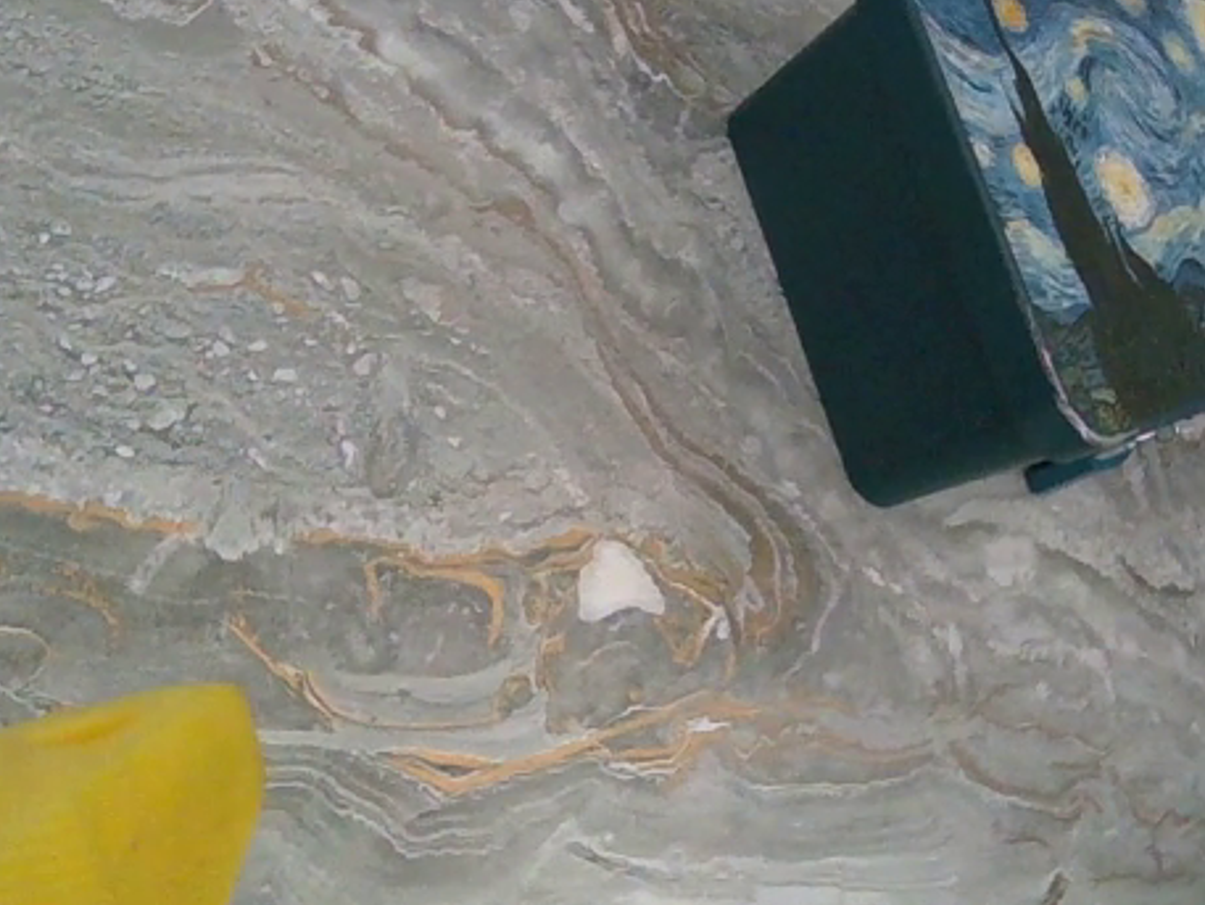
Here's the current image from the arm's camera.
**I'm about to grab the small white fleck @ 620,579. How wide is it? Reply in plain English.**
I'd put it at 17 mm.

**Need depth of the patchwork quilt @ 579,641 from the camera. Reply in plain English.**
No patchwork quilt in view, so I can't say.

